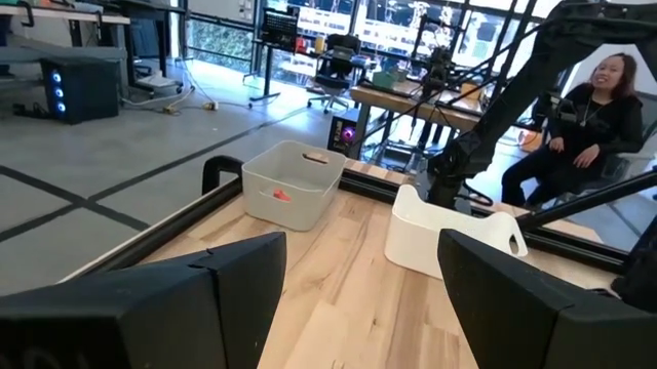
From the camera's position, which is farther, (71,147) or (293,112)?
(293,112)

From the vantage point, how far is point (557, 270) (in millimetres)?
594

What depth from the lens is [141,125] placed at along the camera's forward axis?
314.9cm

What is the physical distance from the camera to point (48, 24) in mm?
3235

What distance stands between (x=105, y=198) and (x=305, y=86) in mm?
3373

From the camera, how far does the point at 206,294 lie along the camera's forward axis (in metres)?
0.059

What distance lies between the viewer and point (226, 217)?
55.6 cm

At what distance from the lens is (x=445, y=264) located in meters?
0.100

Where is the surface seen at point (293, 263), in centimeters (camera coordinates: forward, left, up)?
(48.5, 5.7, -11.1)

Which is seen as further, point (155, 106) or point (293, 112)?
point (293, 112)

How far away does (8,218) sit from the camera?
66.65 inches

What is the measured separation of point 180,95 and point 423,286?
4.256 metres

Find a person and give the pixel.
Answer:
(590,108)

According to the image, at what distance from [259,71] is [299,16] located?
114.7 centimetres

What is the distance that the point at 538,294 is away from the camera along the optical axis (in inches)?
2.49

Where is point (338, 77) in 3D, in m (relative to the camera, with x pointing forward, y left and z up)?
(4.079, -0.078, 1.359)

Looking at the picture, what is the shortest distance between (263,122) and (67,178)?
2092 millimetres

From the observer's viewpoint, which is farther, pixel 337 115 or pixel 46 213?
pixel 337 115
